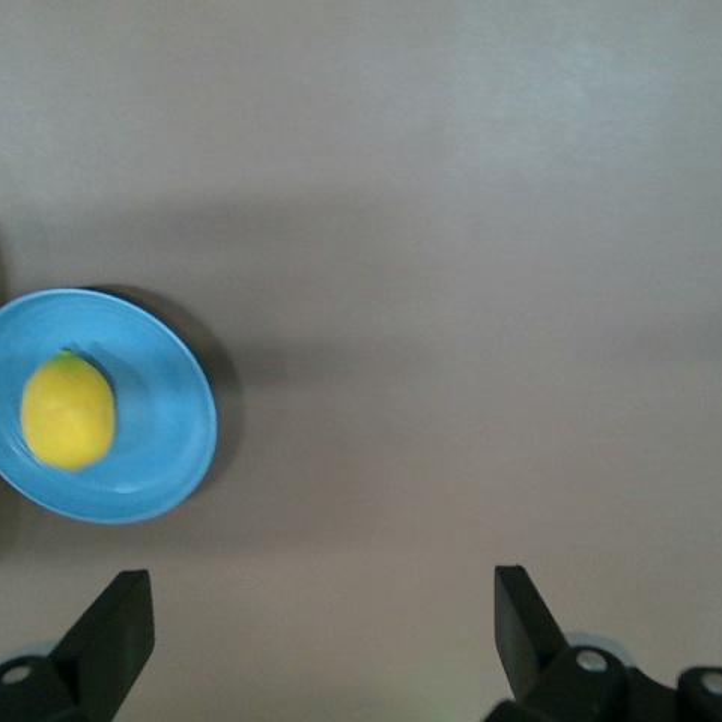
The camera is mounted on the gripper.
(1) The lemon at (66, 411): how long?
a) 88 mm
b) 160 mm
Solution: a
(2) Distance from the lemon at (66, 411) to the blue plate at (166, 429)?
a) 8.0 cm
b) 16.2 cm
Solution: a
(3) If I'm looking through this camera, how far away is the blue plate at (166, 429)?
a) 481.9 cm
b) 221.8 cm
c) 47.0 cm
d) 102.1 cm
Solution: c
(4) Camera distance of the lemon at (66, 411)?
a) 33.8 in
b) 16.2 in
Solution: b
